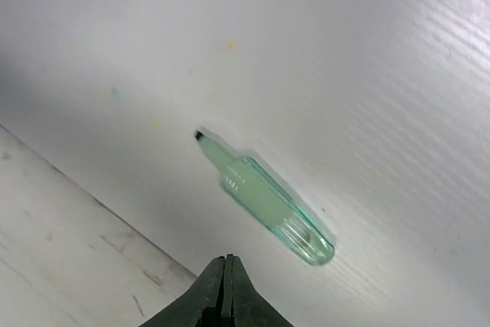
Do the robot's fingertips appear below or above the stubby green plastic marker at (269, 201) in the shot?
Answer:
The robot's fingertips appear below the stubby green plastic marker at (269, 201) in the shot.
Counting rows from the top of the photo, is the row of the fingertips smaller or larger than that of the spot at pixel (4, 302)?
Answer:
The row number is smaller for the fingertips.
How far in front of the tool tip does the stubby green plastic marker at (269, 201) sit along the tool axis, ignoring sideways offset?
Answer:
85mm ahead.
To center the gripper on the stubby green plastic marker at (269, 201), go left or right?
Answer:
Right, no doubt.
